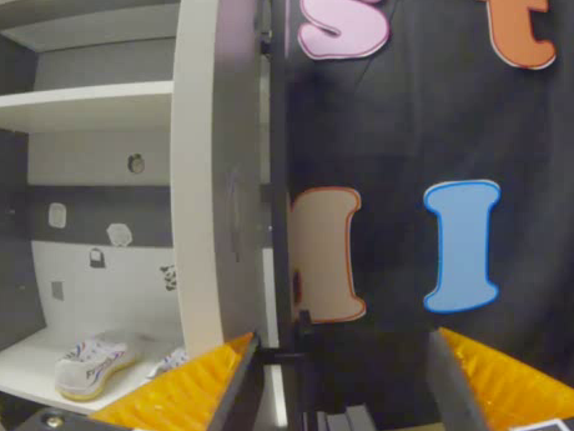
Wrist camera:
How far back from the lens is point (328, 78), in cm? 70.0 cm
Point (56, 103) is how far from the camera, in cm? 41.3 cm
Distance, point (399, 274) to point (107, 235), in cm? 55.3 cm
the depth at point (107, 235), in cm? 68.6 cm
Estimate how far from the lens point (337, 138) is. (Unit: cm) 71.3 cm
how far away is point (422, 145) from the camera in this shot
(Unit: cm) 69.8 cm
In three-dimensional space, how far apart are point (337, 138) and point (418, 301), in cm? 39.5 cm
